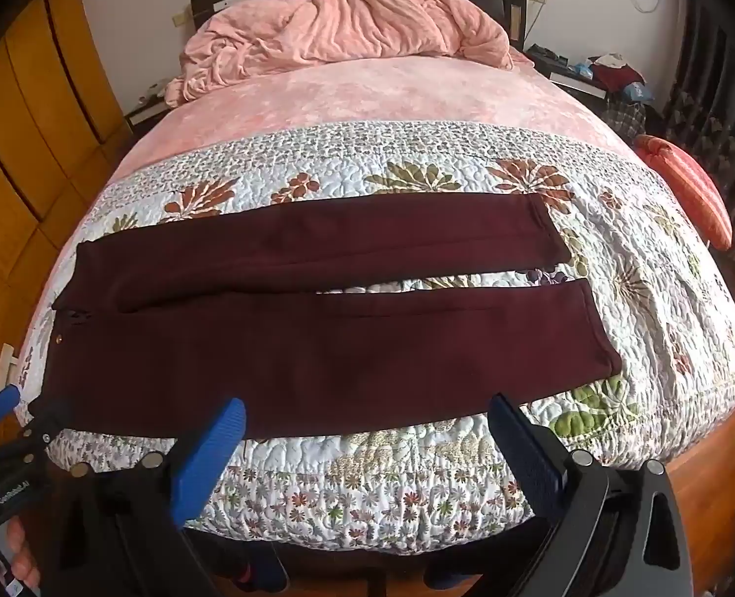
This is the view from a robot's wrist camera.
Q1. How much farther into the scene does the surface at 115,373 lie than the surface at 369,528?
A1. My estimate is 0.080 metres.

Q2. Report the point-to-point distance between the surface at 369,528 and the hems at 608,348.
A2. Around 0.321 metres.

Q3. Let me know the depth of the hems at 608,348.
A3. About 0.267 metres.

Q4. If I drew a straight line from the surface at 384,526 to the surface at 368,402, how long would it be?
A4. Looks like 0.119 metres.

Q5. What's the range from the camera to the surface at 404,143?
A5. The depth is 0.509 metres.

